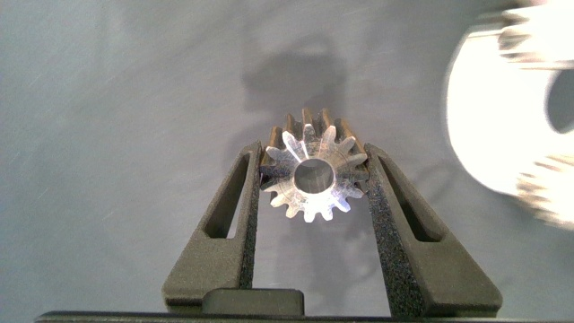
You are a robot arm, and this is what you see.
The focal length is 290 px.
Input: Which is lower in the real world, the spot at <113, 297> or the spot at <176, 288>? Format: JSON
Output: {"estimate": "spot at <113, 297>"}
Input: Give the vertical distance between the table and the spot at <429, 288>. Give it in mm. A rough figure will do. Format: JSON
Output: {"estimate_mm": 129}
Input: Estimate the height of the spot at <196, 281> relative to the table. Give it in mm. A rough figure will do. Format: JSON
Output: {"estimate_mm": 127}
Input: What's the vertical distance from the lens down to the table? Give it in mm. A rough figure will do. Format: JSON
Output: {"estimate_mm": 184}
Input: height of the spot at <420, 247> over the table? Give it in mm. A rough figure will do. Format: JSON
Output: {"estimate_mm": 118}
